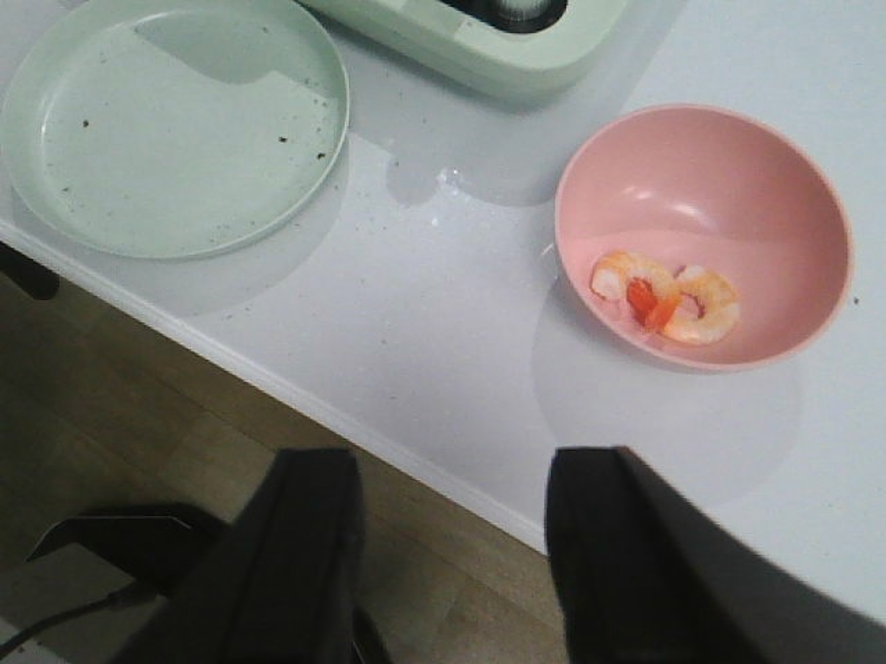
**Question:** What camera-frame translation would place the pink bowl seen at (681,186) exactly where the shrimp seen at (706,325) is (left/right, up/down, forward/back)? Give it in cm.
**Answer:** 0.6 centimeters right, 7.3 centimeters down, 1.9 centimeters back

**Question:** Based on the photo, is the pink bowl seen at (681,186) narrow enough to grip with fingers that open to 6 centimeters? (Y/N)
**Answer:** N

